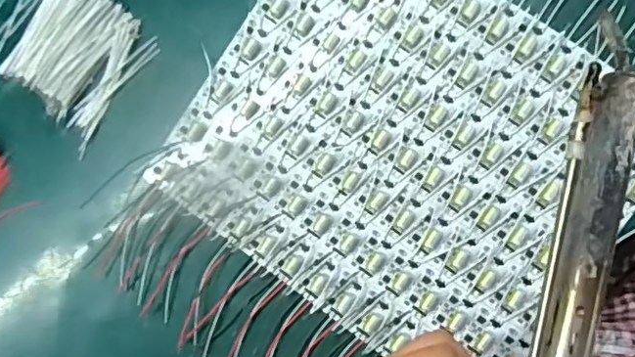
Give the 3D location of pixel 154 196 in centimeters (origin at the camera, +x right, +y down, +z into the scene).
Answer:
(-11.5, 1.3, 41.3)

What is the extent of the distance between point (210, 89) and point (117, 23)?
84 millimetres

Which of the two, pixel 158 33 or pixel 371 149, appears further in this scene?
pixel 158 33

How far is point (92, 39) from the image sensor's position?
422 mm

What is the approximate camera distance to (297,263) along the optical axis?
1.255 ft

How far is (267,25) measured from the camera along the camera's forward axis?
0.396m

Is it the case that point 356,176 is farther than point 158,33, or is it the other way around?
point 158,33

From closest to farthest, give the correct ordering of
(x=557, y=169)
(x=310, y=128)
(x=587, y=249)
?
(x=587, y=249)
(x=557, y=169)
(x=310, y=128)

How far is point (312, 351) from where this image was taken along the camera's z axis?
0.377 meters

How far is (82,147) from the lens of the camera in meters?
0.428

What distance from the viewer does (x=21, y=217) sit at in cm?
44.3

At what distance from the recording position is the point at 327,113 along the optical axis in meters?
0.383

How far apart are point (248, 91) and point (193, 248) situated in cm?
12.0

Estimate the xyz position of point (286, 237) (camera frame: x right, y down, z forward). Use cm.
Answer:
(-2.0, 4.2, 38.7)

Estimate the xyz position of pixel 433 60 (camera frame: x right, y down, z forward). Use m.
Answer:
(0.081, -0.080, 0.366)

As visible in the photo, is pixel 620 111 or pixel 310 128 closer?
pixel 620 111

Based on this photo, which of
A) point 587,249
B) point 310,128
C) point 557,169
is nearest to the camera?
point 587,249

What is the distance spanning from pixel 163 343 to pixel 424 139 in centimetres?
24.0

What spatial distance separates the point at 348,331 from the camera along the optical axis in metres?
0.373

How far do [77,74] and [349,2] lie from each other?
0.205m

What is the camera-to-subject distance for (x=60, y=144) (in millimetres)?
431

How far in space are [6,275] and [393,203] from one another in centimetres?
30.8

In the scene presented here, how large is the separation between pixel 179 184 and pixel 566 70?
280 millimetres
